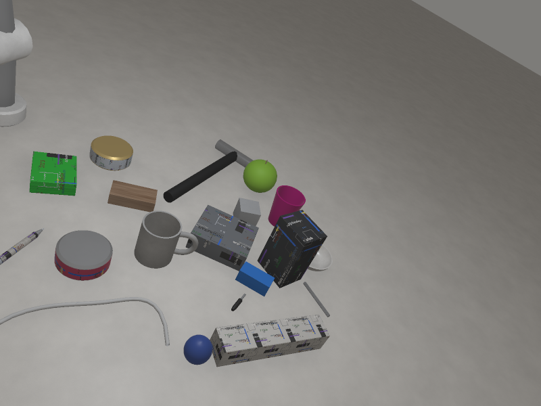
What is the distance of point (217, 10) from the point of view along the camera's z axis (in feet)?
6.706

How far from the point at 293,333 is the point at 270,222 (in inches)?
12.36

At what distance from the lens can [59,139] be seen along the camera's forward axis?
942 millimetres

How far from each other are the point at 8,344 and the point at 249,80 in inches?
46.70

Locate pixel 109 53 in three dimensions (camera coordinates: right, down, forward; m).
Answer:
(-0.482, -0.448, 1.326)

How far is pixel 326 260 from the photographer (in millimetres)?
942

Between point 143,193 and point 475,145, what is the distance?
62.05 inches

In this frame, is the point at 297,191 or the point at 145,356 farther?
the point at 297,191

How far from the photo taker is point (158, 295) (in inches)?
28.91

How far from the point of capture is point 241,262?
2.719 ft

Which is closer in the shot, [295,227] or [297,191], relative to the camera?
[295,227]

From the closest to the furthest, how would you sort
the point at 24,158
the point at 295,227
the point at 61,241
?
1. the point at 61,241
2. the point at 295,227
3. the point at 24,158

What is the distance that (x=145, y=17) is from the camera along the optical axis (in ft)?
5.417

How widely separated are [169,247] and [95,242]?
11.9 cm

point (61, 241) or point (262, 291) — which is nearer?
point (61, 241)

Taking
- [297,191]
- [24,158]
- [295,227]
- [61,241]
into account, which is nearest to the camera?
[61,241]

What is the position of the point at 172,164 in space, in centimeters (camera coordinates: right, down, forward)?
(-22.6, -9.0, 102.3)

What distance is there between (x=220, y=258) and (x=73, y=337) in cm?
29.0

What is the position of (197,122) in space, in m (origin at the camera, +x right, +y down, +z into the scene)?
(-0.200, -0.220, 1.208)

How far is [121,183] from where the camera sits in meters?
0.872

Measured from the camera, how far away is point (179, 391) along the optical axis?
0.625 meters

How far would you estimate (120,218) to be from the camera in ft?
2.736

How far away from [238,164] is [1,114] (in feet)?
1.705
